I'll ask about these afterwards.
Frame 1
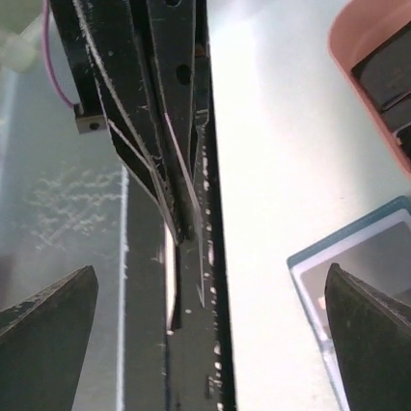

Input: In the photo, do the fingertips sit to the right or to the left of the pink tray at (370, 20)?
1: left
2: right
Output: 1
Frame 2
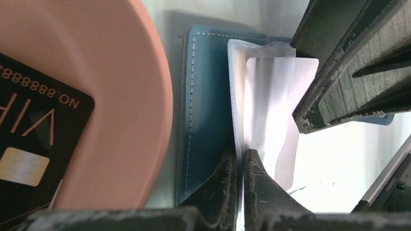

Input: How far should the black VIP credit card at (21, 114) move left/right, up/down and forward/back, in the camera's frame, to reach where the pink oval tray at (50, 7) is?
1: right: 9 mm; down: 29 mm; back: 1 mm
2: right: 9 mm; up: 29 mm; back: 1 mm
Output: 2
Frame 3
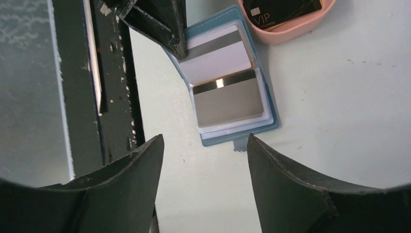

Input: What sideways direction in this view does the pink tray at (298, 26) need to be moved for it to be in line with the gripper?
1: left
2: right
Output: 1
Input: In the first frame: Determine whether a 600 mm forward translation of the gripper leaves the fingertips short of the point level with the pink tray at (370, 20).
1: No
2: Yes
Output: 1
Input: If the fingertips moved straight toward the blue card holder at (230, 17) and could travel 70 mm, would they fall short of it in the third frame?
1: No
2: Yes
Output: 2
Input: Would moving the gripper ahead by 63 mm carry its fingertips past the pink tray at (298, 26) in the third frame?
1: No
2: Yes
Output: 1
